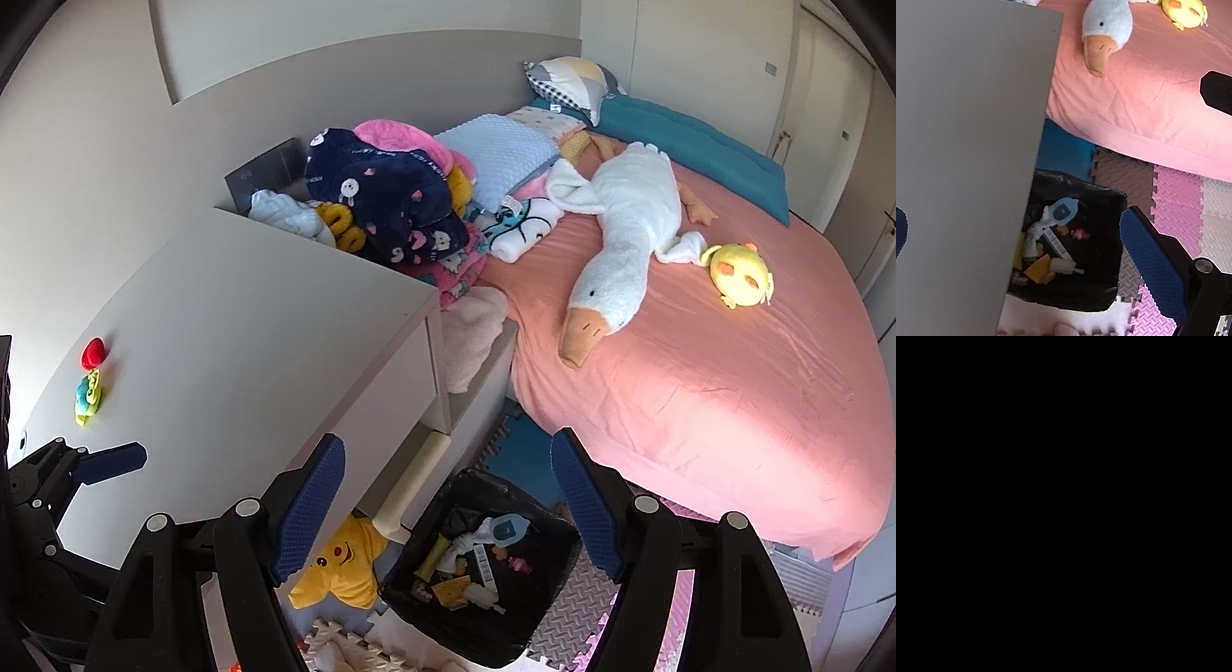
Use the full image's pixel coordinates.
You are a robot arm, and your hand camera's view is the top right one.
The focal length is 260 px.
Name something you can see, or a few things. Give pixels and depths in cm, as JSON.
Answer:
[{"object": "bin", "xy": [1070, 294], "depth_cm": 74.2}]

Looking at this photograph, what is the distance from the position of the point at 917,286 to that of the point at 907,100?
14.9 cm

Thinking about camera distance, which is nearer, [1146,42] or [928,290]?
[928,290]

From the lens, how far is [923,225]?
159mm

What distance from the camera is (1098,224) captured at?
0.900 meters

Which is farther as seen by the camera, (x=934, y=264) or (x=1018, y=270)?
(x=1018, y=270)

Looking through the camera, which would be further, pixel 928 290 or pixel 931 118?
pixel 931 118

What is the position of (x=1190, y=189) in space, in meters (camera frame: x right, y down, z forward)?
(0.598, 0.113, 1.141)

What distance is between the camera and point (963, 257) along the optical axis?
0.160 m

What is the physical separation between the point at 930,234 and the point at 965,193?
0.128 ft

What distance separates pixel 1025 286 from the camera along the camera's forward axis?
79.4 cm

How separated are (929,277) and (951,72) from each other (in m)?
0.170

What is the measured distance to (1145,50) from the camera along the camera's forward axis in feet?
2.350

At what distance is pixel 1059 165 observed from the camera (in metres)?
1.035

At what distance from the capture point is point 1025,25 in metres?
0.249

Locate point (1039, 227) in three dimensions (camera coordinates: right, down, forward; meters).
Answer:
(-0.078, 0.202, 0.885)

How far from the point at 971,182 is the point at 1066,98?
2.180ft

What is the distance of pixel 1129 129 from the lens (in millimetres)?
905
